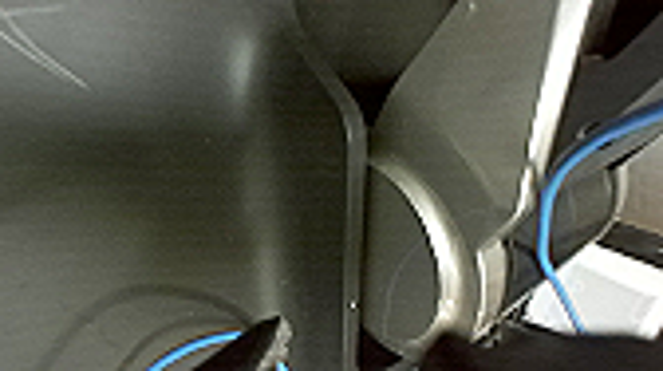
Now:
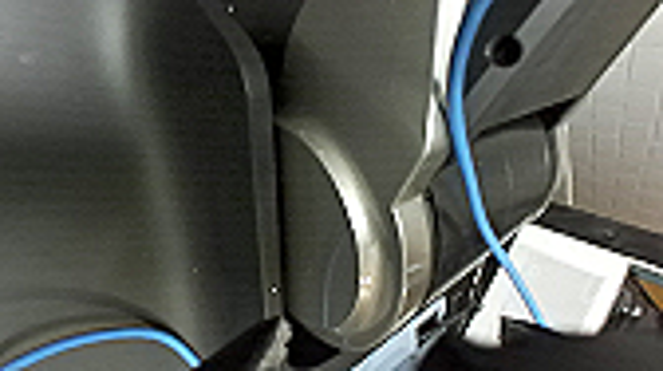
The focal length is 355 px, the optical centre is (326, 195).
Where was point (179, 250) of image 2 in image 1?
[272, 266]
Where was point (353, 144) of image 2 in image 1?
[442, 189]
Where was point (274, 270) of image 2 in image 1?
[354, 288]
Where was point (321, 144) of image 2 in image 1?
[410, 184]
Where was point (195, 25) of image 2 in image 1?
[306, 80]
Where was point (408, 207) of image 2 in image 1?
[489, 247]
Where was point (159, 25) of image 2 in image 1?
[274, 78]
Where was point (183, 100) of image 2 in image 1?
[289, 141]
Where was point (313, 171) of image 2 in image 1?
[402, 209]
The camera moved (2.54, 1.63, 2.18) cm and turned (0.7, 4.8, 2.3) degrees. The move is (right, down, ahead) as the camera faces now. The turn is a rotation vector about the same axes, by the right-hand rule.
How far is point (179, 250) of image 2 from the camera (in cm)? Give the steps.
Same point in image 1: (272, 266)
Lens distortion: small
Without the rotation = (272, 266) rotated by (-0.7, -4.8, -2.3) degrees = (244, 274)
Parallax in x = 244 − 179 = 65 px
Pixels from centre = 244 − 326 = -82 px
Depth = (focal length × move right − pixels from centre × move ahead) ÷ parallax = (355 × 2.54 − (-82) × 2.18) ÷ 65 = (901.7 − (-178.76)) ÷ 65 = 1080.46 ÷ 65 = 16.6 cm
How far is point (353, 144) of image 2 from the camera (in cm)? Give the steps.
Same point in image 1: (442, 189)
Lens distortion: small
Without the rotation = (442, 189) rotated by (-0.7, -4.8, -2.3) degrees = (410, 189)
Parallax in x = 410 − 353 = 57 px
Pixels from centre = 410 − 326 = 84 px
Depth = (focal length × move right − pixels from centre × move ahead) ÷ parallax = (355 × 2.54 − 84 × 2.18) ÷ 57 = (901.7 − 183.12) ÷ 57 = 718.58 ÷ 57 = 12.6 cm
